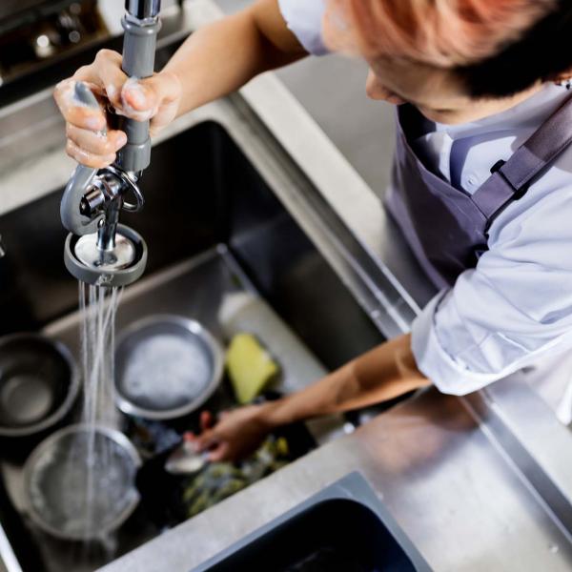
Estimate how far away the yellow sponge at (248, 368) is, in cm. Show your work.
Endpoints: (231, 338), (270, 382)
Physical span ≈ 10.1 cm
Apparent span = sqrt((270 - 231)^2 + (382 - 338)^2) = 59 px
Focal length ≈ 800 px
Distance = focal length * physical span / apparent span = 800 * 10.1 / 59 = 136.9 cm
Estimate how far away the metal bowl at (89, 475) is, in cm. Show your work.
Endpoints: (24, 466), (140, 465)
Physical span ≈ 18.4 cm
Apparent span = sqrt((140 - 24)^2 + (466 - 465)^2) = 116 px
Distance = focal length * physical span / apparent span = 800 * 18.4 / 116 = 126.9 cm
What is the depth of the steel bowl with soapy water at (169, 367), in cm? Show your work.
Endpoints: (114, 367), (223, 367)
Physical span ≈ 18.8 cm
Apparent span = 223 - 114 = 109 px
Distance = focal length * physical span / apparent span = 800 * 18.8 / 109 = 138.0 cm
